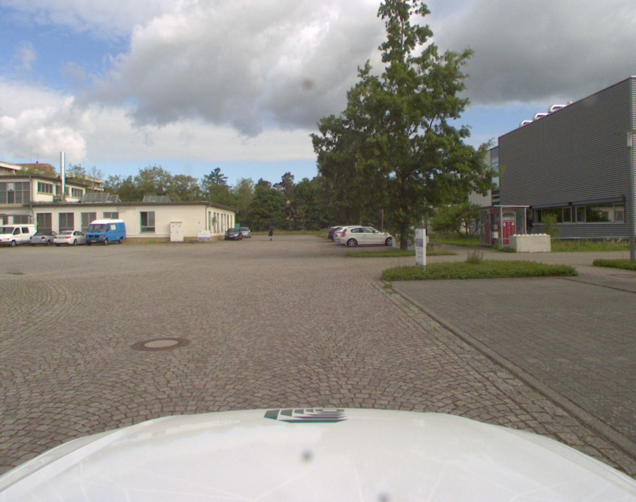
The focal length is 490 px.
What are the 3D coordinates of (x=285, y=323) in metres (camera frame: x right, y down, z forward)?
(-0.52, 1.11, 7.82)

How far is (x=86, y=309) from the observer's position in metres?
9.41

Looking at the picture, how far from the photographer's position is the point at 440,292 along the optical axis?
34.7ft

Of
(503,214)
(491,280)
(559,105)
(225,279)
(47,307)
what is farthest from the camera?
(559,105)

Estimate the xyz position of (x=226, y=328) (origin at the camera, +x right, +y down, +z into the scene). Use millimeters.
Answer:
(-1412, 1154, 7526)

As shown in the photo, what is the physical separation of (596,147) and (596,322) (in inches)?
999

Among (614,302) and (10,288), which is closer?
(614,302)

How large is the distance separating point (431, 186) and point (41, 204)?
141ft

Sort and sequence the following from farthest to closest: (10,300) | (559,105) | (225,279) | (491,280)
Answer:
(559,105), (225,279), (491,280), (10,300)

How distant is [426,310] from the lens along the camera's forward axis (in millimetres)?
8652

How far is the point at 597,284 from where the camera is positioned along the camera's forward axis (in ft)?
37.6

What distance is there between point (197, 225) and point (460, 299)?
44.7 metres

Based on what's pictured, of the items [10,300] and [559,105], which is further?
[559,105]

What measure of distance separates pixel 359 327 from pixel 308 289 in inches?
178

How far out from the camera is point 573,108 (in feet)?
101

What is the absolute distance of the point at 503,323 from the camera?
24.2 feet

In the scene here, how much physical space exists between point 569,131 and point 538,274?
22142 millimetres

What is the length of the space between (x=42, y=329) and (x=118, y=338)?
1.74 m

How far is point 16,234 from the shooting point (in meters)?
45.1

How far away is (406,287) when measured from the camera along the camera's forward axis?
11545 millimetres

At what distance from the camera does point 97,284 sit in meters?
14.2

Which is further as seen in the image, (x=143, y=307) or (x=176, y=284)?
(x=176, y=284)

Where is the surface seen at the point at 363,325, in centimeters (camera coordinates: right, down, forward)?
(68, 110, 749)
